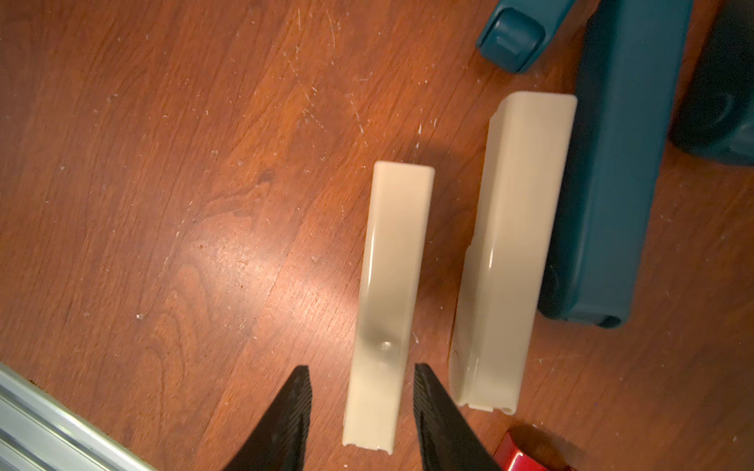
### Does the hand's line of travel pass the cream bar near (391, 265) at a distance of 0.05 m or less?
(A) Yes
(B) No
A

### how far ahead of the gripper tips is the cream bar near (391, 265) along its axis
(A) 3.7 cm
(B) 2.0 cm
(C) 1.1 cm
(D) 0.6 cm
A

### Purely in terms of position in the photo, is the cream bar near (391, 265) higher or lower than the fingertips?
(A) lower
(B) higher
B

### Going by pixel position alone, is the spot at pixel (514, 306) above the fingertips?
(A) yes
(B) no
A

